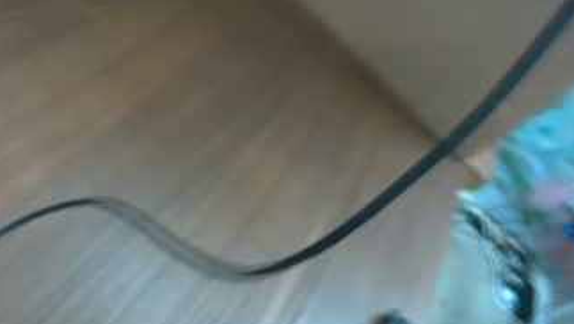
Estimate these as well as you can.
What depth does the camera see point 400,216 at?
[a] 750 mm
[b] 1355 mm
a

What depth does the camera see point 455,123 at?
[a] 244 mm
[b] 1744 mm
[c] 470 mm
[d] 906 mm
d

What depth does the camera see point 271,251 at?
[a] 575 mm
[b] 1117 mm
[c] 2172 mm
a

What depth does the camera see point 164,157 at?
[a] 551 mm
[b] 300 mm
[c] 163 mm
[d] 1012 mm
a

